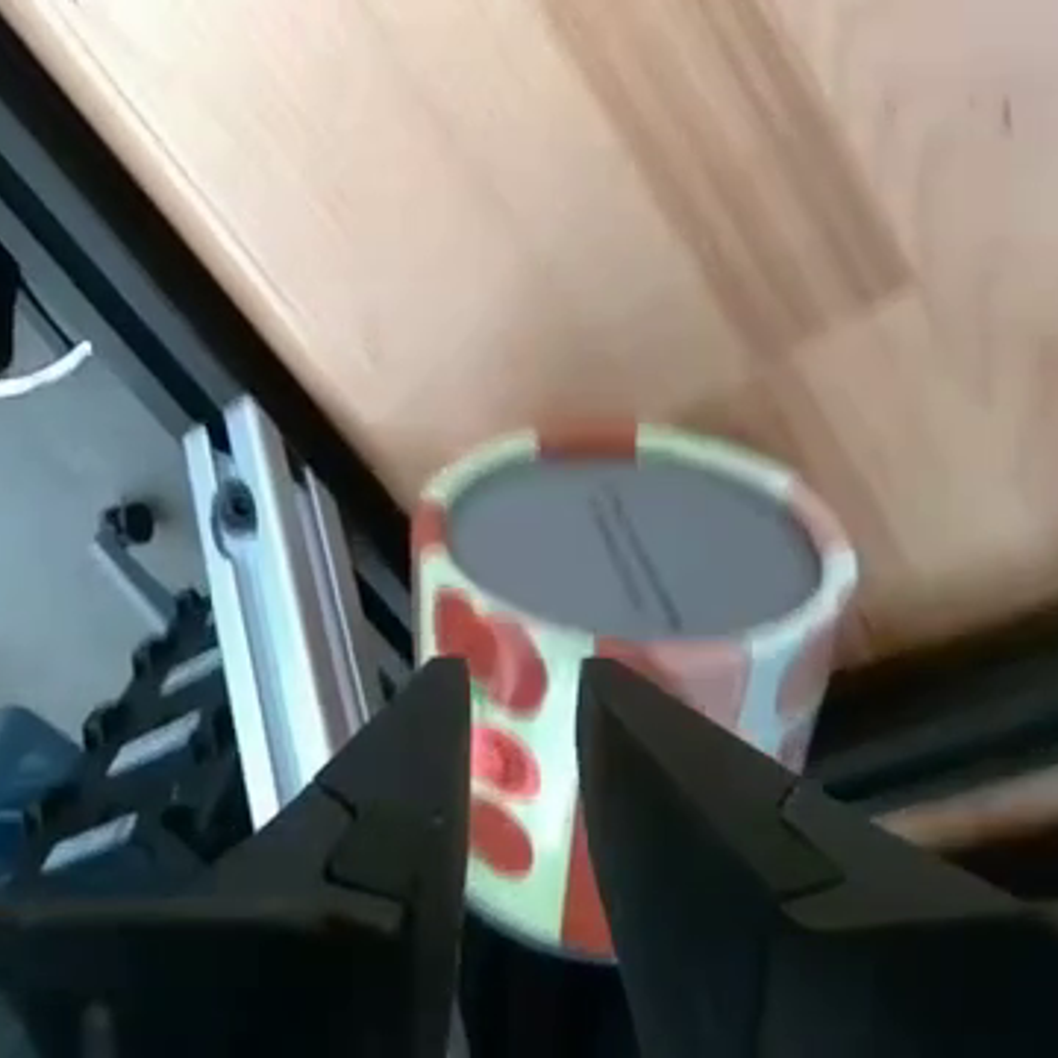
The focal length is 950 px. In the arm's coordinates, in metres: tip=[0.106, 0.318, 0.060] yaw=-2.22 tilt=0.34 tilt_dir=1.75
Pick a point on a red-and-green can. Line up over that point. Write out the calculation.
Red-and-green can: at (639, 636)
Going straight down, the gripper lands at: (562, 561)
Error right in the picture ≈ 0.011 m
Error up in the picture ≈ -0.002 m
Picture right, in the arm's axes = (cos(yaw), sin(yaw)) = (cos(-2.22), sin(-2.22)) = (-0.605, -0.797)
Picture up, in the arm's axes = (-sin(yaw), cos(yaw)) = (0.797, -0.605)
Move = error right × picture right + error up × picture up = 0.011 × (-0.605, -0.797) + (-0.002) × (0.797, -0.605) = (-0.008, -0.008) m
Goal = tip + move = (0.106, 0.318) + (-0.008, -0.008) = (0.098, 0.310) m
Distance to move = √((-0.008)² + (-0.008)²) = 0.011 m
Lined up to begin with (within 0.02 m)? 0.011 < 0.02, so yes
